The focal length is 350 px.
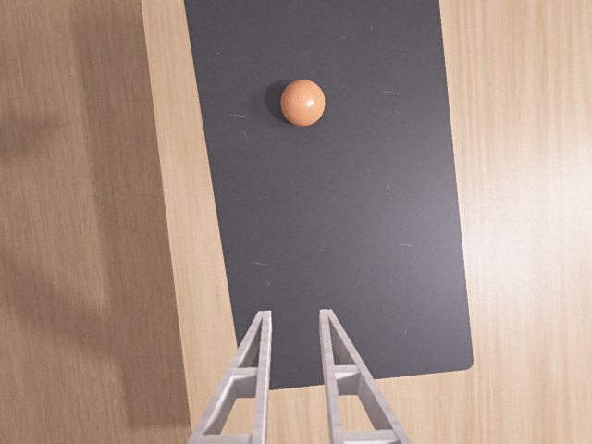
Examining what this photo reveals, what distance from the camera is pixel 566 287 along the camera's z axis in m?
0.37

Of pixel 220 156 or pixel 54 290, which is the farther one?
pixel 54 290

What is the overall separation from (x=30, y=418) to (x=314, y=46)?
150.5cm

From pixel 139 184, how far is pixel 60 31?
51.5 centimetres

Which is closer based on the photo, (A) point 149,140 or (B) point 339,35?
(B) point 339,35

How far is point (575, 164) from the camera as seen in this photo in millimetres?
356

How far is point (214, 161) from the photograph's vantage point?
0.37 metres

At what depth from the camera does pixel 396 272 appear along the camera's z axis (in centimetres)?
37.4

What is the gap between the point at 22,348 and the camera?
3.844 feet

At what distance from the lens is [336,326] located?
10.3 centimetres

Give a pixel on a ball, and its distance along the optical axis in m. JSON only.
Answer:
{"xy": [302, 103], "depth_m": 0.321}

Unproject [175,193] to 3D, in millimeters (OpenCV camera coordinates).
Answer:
(-130, -30, 378)

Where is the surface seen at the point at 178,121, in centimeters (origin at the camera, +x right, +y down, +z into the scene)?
(-12.5, -10.6, 37.1)

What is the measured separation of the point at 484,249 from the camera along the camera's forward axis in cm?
36.8

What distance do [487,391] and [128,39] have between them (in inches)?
48.61

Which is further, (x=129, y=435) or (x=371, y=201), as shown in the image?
(x=129, y=435)

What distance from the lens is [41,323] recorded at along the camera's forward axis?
3.807 feet

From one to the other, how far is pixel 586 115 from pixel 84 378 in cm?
143.6
